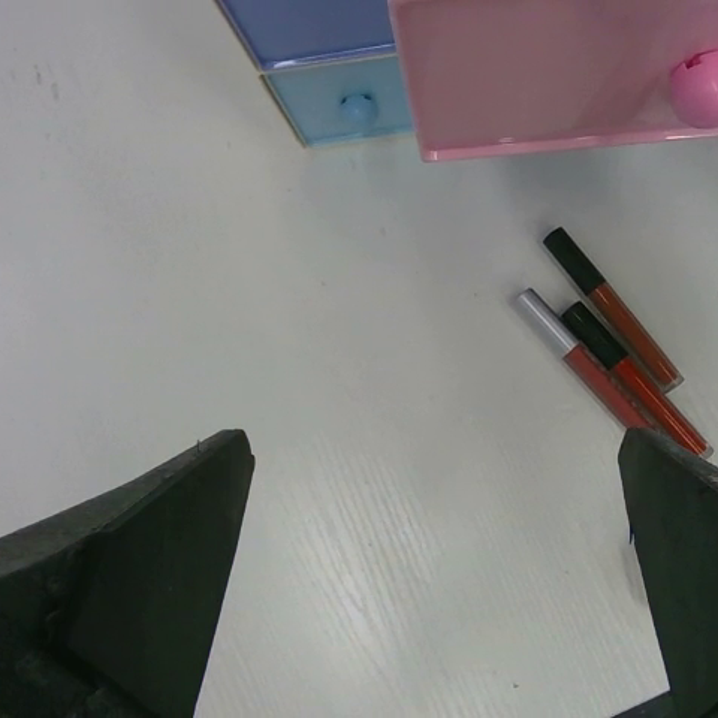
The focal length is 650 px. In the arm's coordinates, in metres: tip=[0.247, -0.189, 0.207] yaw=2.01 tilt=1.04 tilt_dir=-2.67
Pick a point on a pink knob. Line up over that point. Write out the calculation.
Pink knob: at (711, 81)
Going straight down, the gripper lands at: (458, 453)
Gap right in the picture ≈ 0.066 m
Gap up in the picture ≈ 0.081 m
Picture right, in the arm's axes = (cos(yaw), sin(yaw)) = (cos(2.01), sin(2.01)) = (-0.425, 0.905)
Picture up, in the arm's axes = (-sin(yaw), cos(yaw)) = (-0.905, -0.425)
Move = gap right × picture right + gap up × picture up = 0.066 × (-0.425, 0.905) + 0.081 × (-0.905, -0.425) = (-0.101, 0.025) m
Target = tip + move = (0.247, -0.189) + (-0.101, 0.025) = (0.146, -0.164) m
Length of the move = √((-0.101)² + 0.025²) = 0.104 m
Lined up to begin with (within 0.02 m)? 0.104 ≥ 0.02, so no
